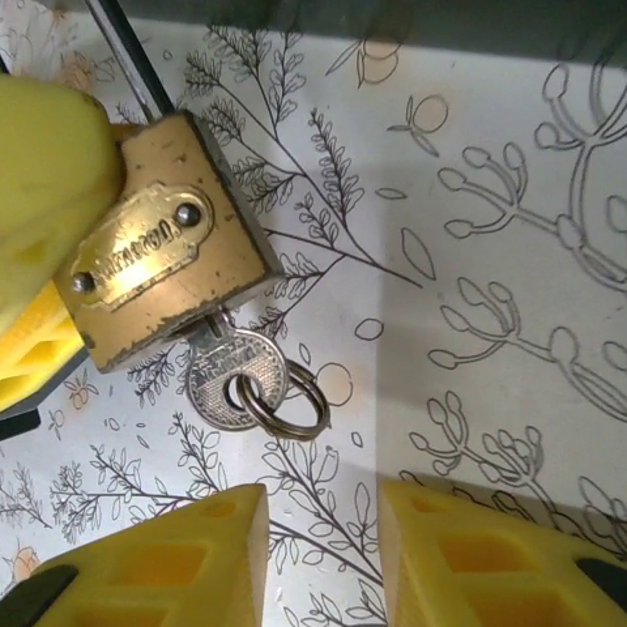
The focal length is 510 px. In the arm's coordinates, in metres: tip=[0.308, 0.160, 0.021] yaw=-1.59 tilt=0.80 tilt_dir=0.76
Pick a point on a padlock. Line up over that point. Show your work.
Padlock: at (180, 251)
Where the gripper would land: (350, 496)
Error right in the picture ≈ 0.004 m
Error up in the picture ≈ 0.041 m
Picture right, in the arm's axes = (cos(yaw), sin(yaw)) = (cos(-1.59), sin(-1.59)) = (-0.019, -1.000)
Picture up, in the arm's axes = (-sin(yaw), cos(yaw)) = (1.000, -0.019)
Move = error right × picture right + error up × picture up = 0.004 × (-0.019, -1.000) + 0.041 × (1.000, -0.019) = (0.041, -0.005) m
New position = tip + move = (0.308, 0.160) + (0.041, -0.005) = (0.349, 0.155) m
Distance to move = √(0.041² + (-0.005)²) = 0.041 m
Already lined up (within 0.02 m)? 0.041 ≥ 0.02, so no
